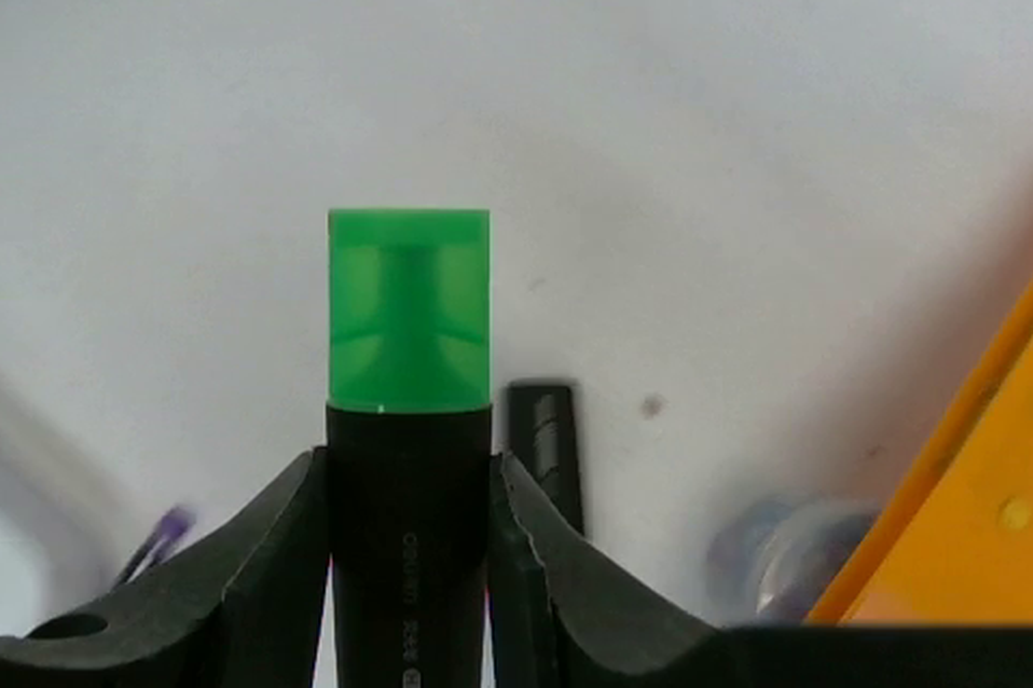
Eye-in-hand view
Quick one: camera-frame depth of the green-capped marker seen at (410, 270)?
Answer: Roughly 12.8cm from the viewpoint.
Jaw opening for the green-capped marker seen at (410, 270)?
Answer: Roughly 2.5cm.
